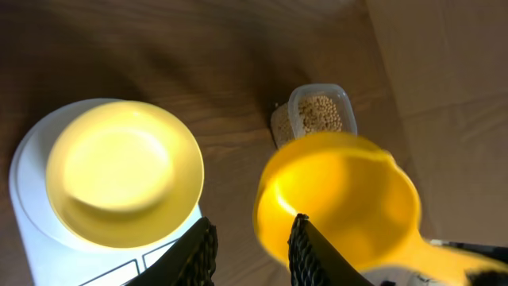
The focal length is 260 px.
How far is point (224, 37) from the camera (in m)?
0.41
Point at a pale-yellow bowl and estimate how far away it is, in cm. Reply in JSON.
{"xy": [124, 168], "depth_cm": 24.0}
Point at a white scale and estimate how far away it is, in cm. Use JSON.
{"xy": [69, 262], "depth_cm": 21.6}
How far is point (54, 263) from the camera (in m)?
0.21
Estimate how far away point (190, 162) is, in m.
0.25
